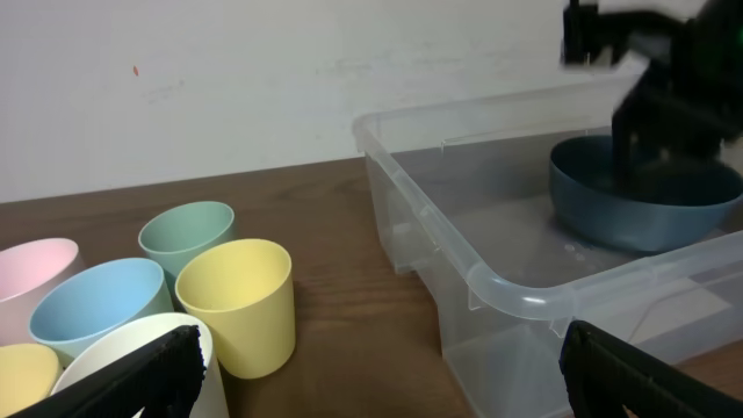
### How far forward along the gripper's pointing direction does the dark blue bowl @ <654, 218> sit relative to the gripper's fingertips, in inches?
8.2 in

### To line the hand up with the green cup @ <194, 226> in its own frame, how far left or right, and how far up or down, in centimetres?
left by 16.5 cm, then down by 9.3 cm

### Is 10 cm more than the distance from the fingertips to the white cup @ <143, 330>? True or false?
false

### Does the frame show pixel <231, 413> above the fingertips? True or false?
false

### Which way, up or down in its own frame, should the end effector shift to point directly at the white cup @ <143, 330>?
down

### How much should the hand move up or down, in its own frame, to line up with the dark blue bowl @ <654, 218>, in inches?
down by 2.8 in

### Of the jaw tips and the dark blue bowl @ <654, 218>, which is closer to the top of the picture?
the dark blue bowl @ <654, 218>

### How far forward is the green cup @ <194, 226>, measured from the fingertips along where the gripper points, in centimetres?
23.1 cm

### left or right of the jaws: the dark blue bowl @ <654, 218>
right

